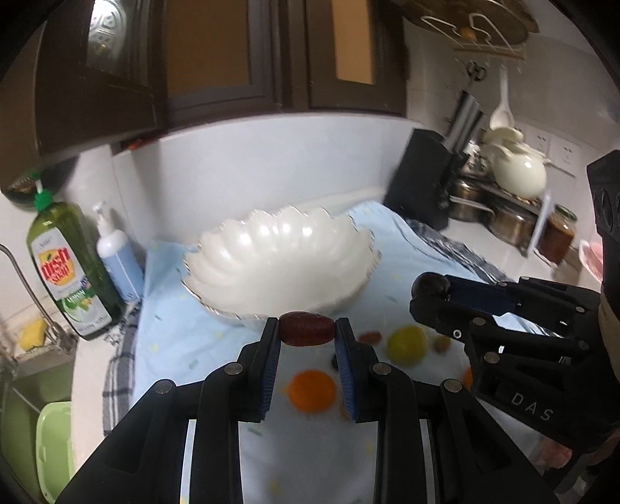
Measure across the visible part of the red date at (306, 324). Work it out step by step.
Actual size ≈ 1.8 cm
Opposite edges: (306, 312), (306, 346)
Size in the image = 346 - 312 = 34 px
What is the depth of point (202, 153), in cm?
35.2
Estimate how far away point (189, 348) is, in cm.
27.0
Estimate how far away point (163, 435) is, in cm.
4.4
